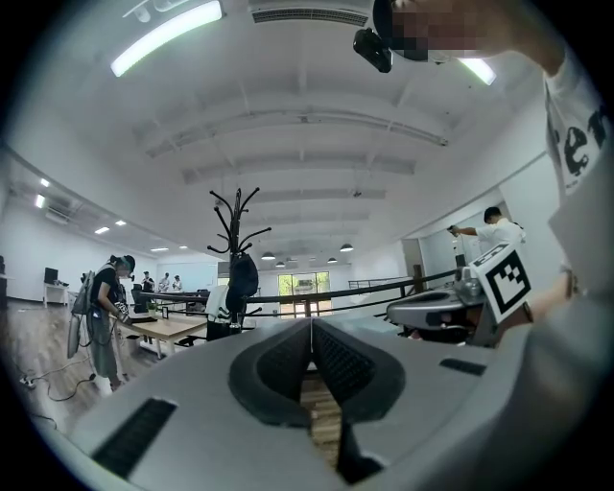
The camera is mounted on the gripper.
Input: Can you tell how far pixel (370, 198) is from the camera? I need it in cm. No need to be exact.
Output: The camera is 415 cm from pixel (370, 198).
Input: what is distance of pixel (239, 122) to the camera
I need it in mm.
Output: About 1667 mm from the camera.
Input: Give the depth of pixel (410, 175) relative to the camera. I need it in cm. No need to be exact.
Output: Around 310 cm.
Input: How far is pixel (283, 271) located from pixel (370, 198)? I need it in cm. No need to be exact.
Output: My estimate is 480 cm.
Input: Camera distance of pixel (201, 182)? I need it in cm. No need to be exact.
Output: Somewhere near 283 cm.
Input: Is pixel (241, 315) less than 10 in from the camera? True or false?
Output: False.
